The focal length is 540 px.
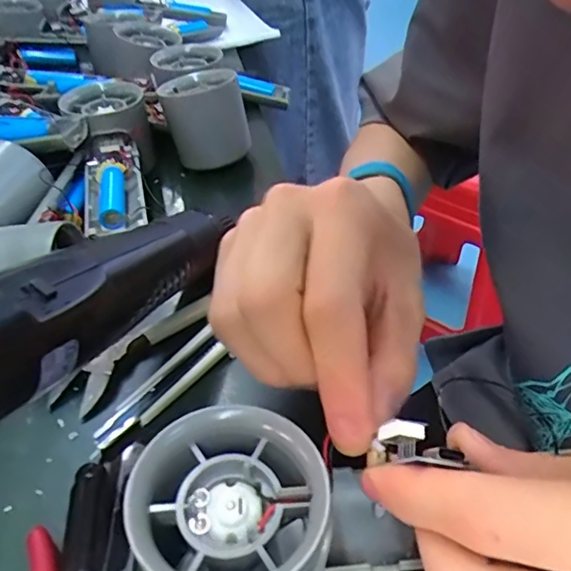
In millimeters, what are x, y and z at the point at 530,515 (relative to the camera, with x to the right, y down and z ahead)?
(53, 50, 116)

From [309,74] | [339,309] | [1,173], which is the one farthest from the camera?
[309,74]

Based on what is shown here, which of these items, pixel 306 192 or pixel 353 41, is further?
pixel 353 41

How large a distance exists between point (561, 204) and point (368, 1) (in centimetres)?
63.8

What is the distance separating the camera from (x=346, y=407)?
16.0cm

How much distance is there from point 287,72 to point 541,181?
0.594 metres

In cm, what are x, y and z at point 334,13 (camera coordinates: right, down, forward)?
(6.9, -38.0, 74.9)

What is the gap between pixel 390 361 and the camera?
0.568 feet

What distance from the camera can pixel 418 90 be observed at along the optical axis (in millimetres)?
328

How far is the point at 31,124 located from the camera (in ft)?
1.351

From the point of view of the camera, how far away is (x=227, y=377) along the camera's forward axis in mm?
259

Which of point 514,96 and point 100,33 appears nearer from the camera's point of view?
point 514,96

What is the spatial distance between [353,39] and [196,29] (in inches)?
11.80

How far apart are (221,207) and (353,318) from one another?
0.260 metres

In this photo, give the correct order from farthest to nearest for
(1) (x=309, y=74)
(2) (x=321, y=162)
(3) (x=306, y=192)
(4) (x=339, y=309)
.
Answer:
(2) (x=321, y=162) → (1) (x=309, y=74) → (3) (x=306, y=192) → (4) (x=339, y=309)

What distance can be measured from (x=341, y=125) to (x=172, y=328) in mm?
655

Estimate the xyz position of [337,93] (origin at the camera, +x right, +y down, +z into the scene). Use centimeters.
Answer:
(7.8, -29.1, 81.1)

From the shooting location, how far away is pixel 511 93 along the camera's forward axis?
0.884 ft

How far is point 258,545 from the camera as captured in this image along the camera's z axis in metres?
0.149

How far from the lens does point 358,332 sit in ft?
0.523

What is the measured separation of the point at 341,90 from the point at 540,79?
59.6 centimetres

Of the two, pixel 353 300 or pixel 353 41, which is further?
pixel 353 41

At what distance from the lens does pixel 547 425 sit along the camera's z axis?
0.938ft
